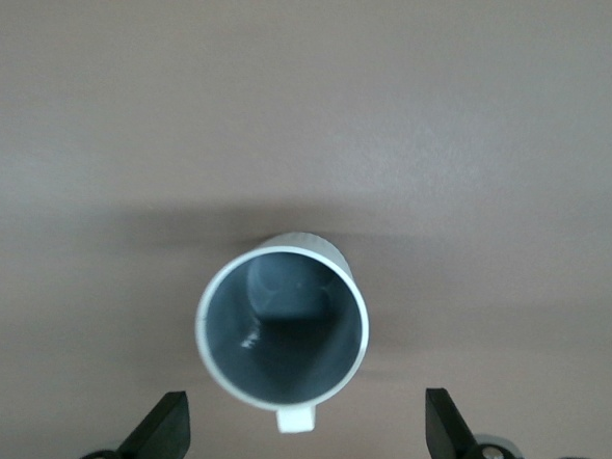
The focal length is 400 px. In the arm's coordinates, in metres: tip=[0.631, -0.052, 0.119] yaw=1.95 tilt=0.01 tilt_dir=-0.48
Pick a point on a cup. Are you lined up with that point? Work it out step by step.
Cup: pixel (282, 321)
Where the gripper would land: (318, 315)
Error right in the image ≈ -0.025 m
Error up in the image ≈ -0.004 m
Image right, in the arm's axes = (cos(yaw), sin(yaw)) = (cos(1.95), sin(1.95)) = (-0.370, 0.929)
Image up, in the arm's axes = (-sin(yaw), cos(yaw)) = (-0.929, -0.370)
Move = error right * image right + error up * image up = -0.025 * (-0.370, 0.929) + (-0.004) * (-0.929, -0.370) = (0.013, -0.022) m
New position = tip + move = (0.631, -0.052) + (0.013, -0.022) = (0.644, -0.074) m
Length of the move = sqrt(0.013^2 + (-0.022)^2) = 0.026 m
Lined up (within 0.02 m)? 0.026 >= 0.02, so no
